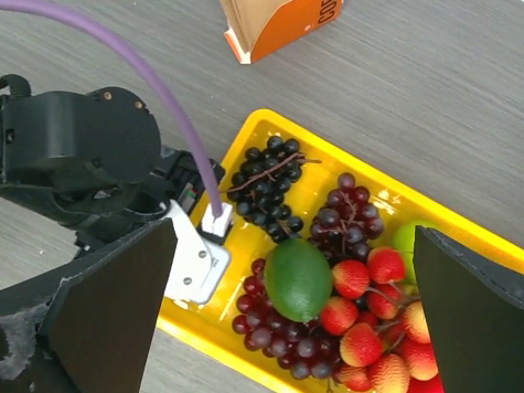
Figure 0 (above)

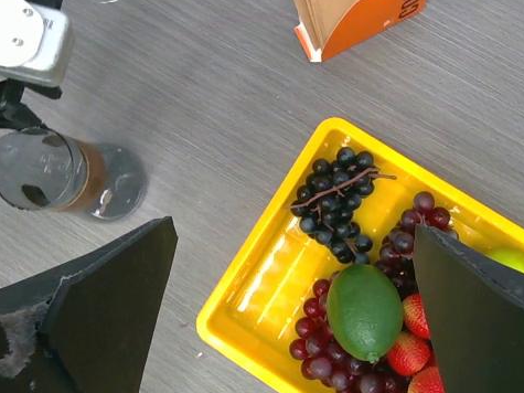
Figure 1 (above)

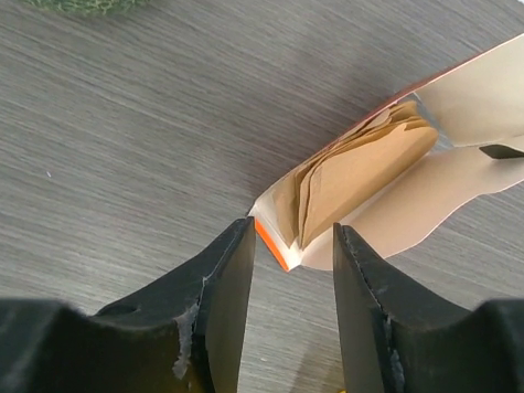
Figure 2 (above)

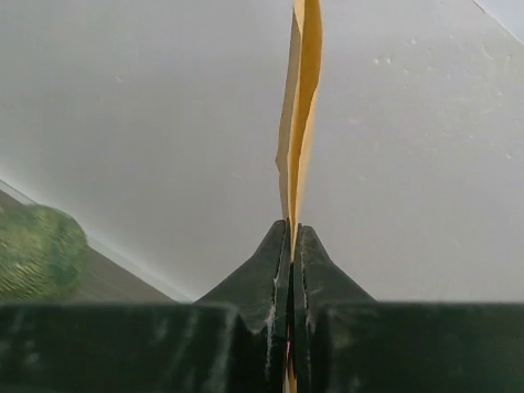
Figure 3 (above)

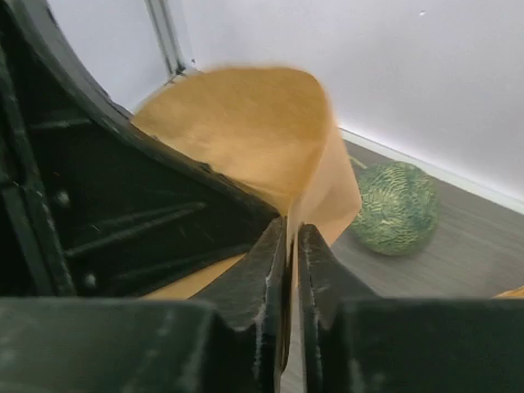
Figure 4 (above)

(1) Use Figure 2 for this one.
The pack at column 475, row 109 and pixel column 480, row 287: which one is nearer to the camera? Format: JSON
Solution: {"estimate": "pack at column 475, row 109"}
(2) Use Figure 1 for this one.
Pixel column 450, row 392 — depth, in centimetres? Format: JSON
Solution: {"estimate_cm": 11.1}
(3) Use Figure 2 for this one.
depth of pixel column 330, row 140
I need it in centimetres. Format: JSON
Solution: {"estimate_cm": 29.5}
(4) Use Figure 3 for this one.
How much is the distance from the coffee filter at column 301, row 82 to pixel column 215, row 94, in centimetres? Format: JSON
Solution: {"estimate_cm": 47.9}
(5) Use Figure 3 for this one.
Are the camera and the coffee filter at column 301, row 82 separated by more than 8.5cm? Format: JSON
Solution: {"estimate": true}
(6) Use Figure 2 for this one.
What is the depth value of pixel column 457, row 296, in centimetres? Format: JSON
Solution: {"estimate_cm": 32.8}
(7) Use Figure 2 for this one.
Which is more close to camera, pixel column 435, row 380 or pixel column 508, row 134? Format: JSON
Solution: {"estimate": "pixel column 435, row 380"}
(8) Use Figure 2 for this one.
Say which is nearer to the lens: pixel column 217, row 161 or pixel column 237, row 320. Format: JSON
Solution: {"estimate": "pixel column 237, row 320"}
